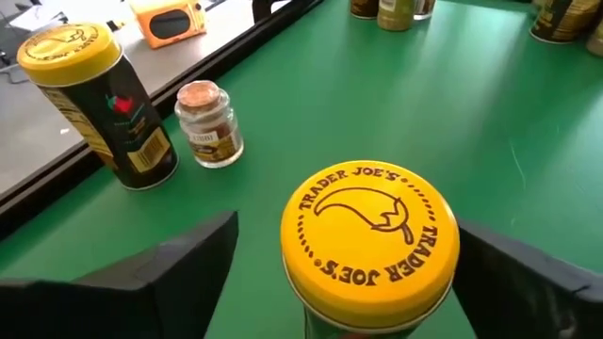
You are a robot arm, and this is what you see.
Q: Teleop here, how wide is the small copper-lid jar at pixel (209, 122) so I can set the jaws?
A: 3.8 cm
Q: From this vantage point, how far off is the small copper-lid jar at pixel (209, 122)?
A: 21.5 cm
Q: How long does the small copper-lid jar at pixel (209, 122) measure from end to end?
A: 6.7 cm
